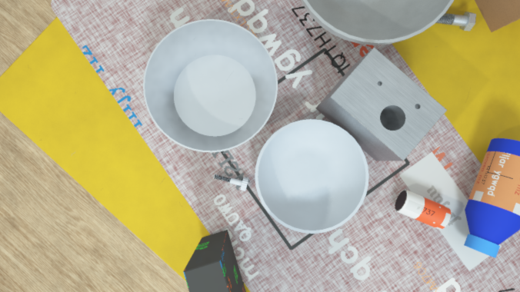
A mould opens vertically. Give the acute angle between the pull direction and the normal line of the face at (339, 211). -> 56 deg
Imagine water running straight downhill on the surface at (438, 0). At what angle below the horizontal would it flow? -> 69 deg
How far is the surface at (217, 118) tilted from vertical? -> 90 deg
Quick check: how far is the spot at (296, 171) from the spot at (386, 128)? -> 10.5 centimeters
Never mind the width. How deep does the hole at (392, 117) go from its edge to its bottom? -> 4.6 centimeters
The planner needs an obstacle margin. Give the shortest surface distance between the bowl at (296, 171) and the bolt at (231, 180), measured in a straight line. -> 1.5 centimeters
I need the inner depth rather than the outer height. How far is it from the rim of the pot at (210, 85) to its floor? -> 5.8 centimeters
